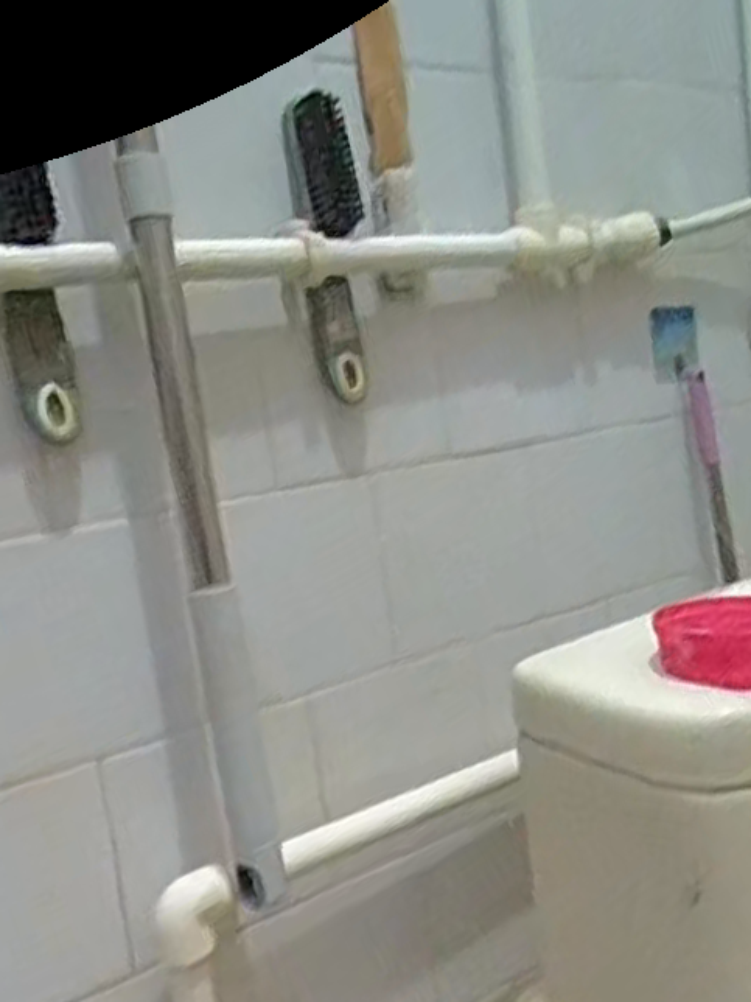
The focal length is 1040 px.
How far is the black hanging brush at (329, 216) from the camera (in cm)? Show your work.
Edges: (312, 90), (354, 404)
Physical size across the view ≈ 22.2 cm
Size in pixels = √((354 - 312)² + (404 - 90)²) = 317 px
Depth = focal length × physical size / size in pixels = 1040 × 22.2 / 317 = 72.8 cm
